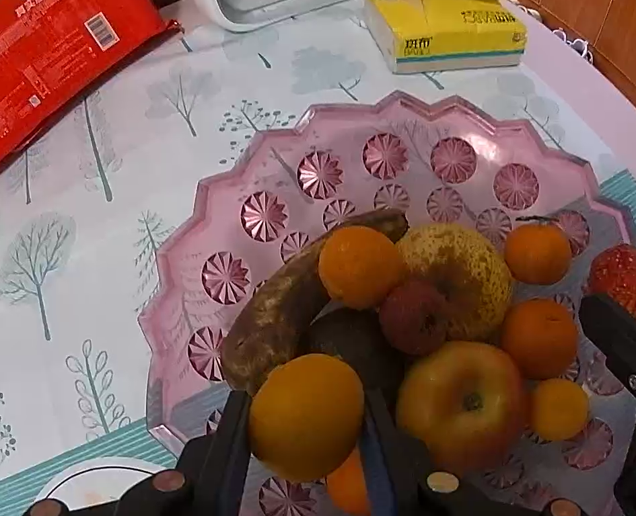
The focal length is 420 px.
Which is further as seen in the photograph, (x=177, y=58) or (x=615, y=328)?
(x=177, y=58)

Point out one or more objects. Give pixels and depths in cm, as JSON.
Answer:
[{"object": "yellow tissue pack", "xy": [443, 27], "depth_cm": 30.4}, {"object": "orange", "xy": [305, 416], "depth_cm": 9.8}, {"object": "pink scalloped fruit tray", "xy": [348, 148], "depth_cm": 24.7}, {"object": "browned banana", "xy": [281, 302], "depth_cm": 19.5}, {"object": "yellow-red apple", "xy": [463, 403], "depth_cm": 16.8}, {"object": "spotted pear", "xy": [470, 275], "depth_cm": 19.1}]

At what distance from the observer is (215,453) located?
8.4 cm

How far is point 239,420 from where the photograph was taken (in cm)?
9.9

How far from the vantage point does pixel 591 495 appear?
13.8 centimetres

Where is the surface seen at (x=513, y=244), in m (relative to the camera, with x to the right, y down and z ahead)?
(0.106, -0.009, 0.207)

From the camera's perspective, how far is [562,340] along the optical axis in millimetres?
180

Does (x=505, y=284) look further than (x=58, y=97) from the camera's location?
No

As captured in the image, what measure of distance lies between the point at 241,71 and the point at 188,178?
0.438 feet

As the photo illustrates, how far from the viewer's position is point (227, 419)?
0.320 feet

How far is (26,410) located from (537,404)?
0.334 metres

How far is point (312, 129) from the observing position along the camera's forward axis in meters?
0.238

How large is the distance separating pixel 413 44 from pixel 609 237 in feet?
0.731

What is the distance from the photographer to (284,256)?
9.52 inches

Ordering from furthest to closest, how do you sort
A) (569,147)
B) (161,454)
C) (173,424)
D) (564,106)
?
(564,106) > (569,147) > (161,454) > (173,424)

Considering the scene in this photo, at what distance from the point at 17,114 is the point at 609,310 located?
488 millimetres

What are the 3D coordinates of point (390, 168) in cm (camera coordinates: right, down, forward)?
(4.5, -5.6, 25.2)

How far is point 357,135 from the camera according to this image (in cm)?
24.5
